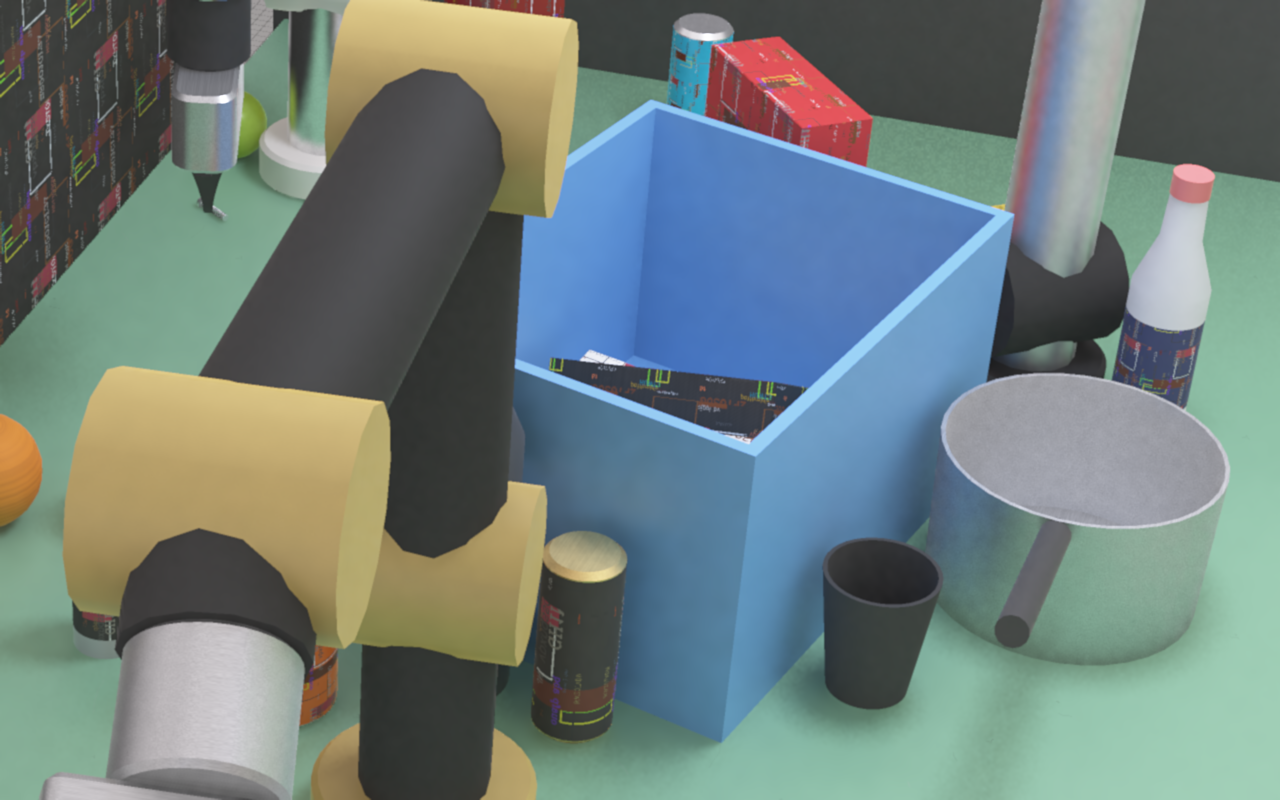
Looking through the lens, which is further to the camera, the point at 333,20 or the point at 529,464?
the point at 333,20

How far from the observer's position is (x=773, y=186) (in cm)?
203.5

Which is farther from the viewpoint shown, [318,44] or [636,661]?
[318,44]

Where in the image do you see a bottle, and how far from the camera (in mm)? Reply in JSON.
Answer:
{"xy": [1169, 296], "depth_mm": 2031}

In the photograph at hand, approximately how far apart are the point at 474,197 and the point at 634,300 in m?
0.816

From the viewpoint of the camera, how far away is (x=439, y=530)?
151.4 cm

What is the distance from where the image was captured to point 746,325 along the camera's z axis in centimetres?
210.2

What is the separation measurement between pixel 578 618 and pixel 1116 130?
62.7cm

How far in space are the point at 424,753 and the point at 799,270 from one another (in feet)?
1.978

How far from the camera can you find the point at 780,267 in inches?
81.23

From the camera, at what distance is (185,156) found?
74.24 inches

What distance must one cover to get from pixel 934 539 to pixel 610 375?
259mm

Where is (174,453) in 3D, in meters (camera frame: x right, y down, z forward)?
(-0.188, 0.022, 1.100)

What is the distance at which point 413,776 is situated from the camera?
160.6 centimetres

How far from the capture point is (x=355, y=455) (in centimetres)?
110.1

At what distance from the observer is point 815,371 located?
208.8cm

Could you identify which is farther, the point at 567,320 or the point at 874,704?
the point at 567,320

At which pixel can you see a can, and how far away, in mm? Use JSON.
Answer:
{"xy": [578, 636], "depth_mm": 1701}

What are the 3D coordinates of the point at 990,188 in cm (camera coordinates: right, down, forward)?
(31.9, -19.2, 248.4)
